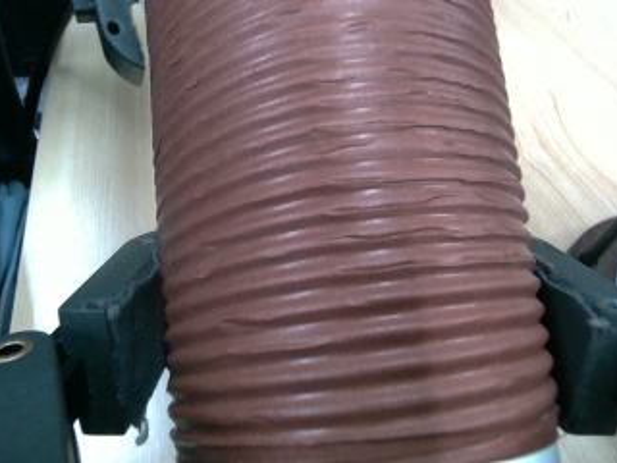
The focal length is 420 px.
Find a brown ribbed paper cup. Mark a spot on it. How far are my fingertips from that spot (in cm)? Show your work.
Where the fingertips would meet: at (328, 255), depth ≈ 11.2 cm
Brown ribbed paper cup: at (342, 240), depth ≈ 5.6 cm
Ahead = object depth − fingertip depth = 5.6 − 11.2 = -5.6 cm
Right of the fingertips ≈ -0.3 cm
Down from the fingertips ≈ -0.5 cm
Total distance = √(ahead² + right² + down²) = √((-5.6)² + (-0.3)² + (-0.5)²) = 5.6 cm
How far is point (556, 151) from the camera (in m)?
0.25
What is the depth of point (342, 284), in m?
0.06
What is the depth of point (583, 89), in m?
0.28
